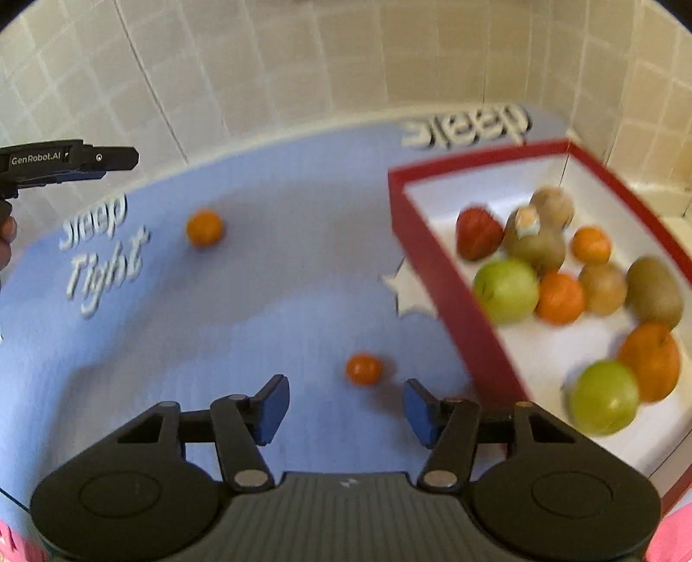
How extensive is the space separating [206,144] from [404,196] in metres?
0.33

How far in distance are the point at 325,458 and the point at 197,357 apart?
138mm

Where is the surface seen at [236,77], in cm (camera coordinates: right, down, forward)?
(-14.0, -28.1, 31.3)

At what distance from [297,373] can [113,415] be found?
19.0 cm

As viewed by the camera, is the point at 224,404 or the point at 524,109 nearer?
the point at 224,404

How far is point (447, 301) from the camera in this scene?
210 millimetres

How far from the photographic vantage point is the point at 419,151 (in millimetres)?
347

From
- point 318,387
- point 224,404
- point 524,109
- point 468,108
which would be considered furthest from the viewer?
point 468,108

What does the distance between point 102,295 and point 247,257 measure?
0.684ft

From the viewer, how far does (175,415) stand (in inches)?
2.97

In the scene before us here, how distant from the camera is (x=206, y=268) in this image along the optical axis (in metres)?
0.30

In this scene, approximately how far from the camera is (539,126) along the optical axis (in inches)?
12.23

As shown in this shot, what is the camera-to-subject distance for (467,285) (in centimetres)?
17.2

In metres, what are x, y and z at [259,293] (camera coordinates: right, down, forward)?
(-0.077, -0.008, 0.274)

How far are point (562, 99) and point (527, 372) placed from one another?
1.157 feet

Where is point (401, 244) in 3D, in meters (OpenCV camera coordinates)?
(0.046, -0.050, 0.277)

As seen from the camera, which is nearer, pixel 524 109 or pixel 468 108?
pixel 524 109

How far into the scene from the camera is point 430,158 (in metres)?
0.34

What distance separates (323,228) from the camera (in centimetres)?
30.5

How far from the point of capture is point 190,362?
24.7 centimetres

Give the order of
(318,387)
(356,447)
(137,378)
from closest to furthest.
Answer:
(356,447), (318,387), (137,378)

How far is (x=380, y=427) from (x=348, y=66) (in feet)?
1.31

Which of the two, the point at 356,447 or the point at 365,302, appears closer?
the point at 356,447
